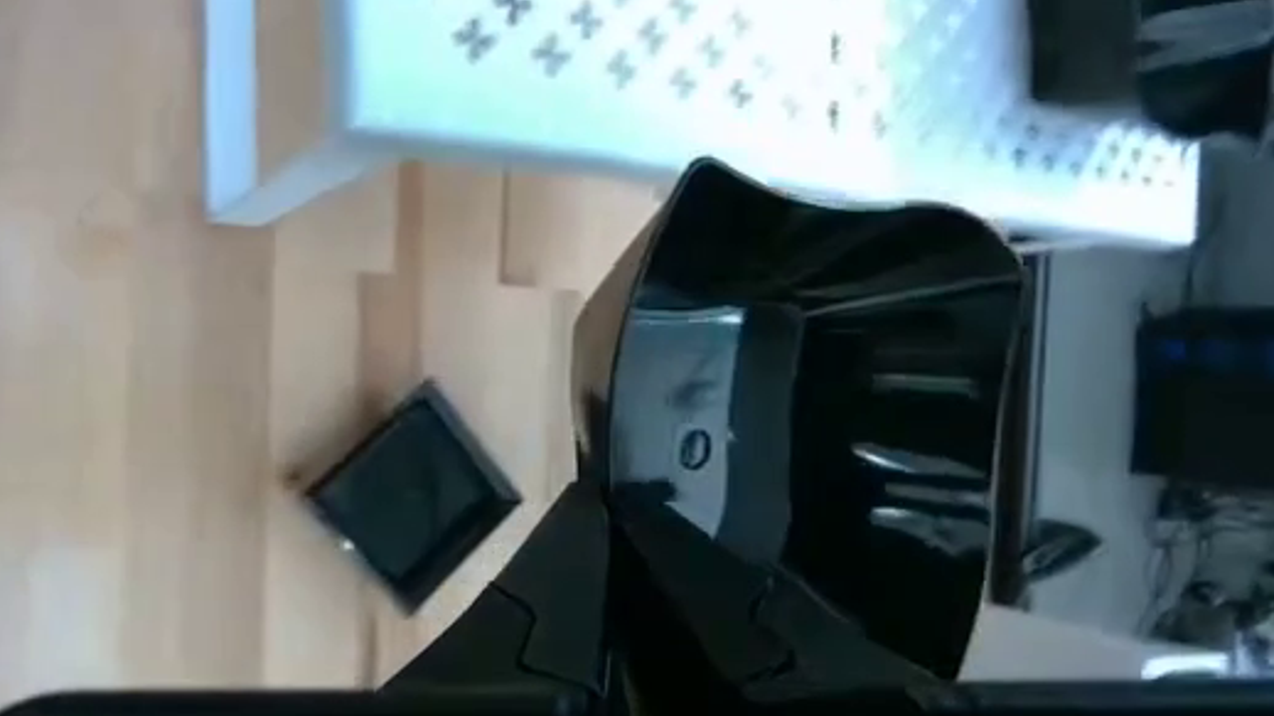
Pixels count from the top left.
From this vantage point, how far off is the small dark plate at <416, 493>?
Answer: Close to 29.8 centimeters.
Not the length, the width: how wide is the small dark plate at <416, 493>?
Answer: About 5.9 centimeters.
